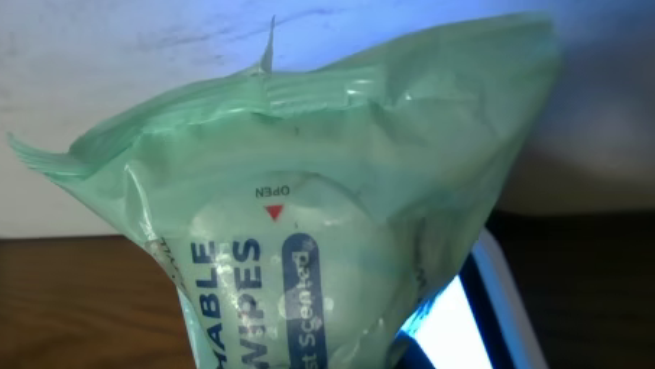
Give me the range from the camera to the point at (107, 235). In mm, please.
329 mm.
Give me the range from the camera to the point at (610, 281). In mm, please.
197 mm.
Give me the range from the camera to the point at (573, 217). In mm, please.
215 mm.
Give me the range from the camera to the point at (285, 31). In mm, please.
132 mm.
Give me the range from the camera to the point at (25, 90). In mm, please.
170 mm.
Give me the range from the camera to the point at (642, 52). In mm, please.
123 mm.
